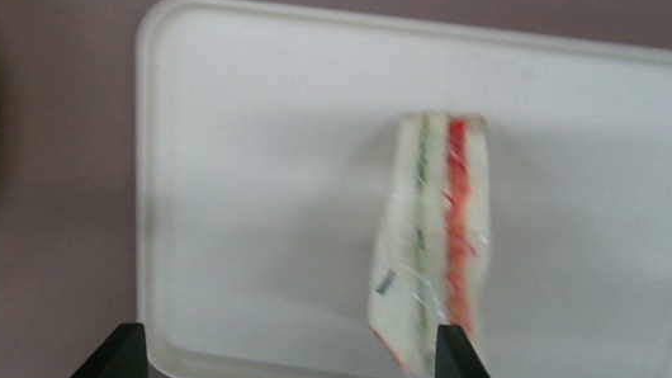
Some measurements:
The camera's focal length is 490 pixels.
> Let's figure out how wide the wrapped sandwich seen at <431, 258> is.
58 mm
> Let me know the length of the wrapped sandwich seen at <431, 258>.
150 mm
